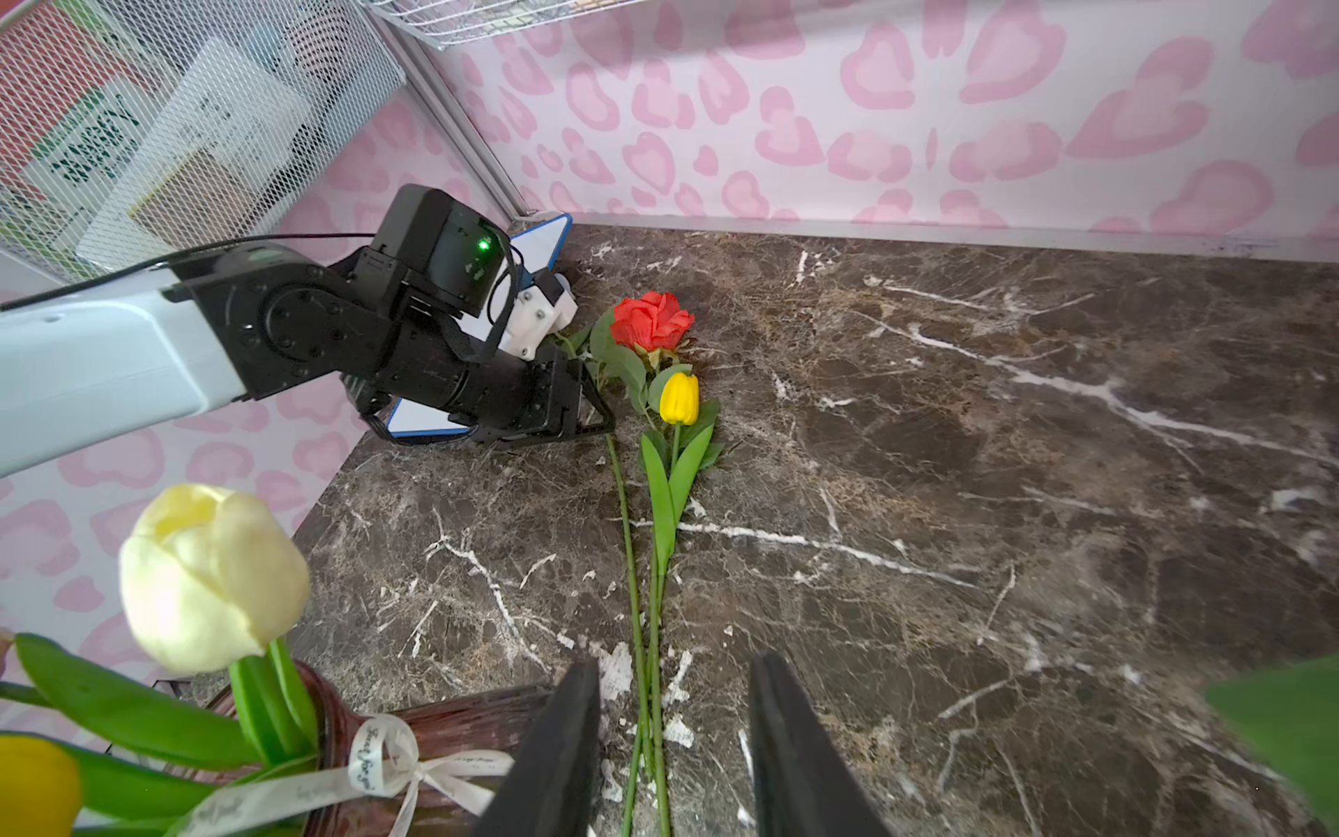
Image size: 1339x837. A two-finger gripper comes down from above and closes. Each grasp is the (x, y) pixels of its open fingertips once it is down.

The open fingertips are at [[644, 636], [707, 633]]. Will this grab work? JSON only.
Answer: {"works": false, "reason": "off_balance"}

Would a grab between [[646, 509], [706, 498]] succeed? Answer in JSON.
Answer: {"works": true}

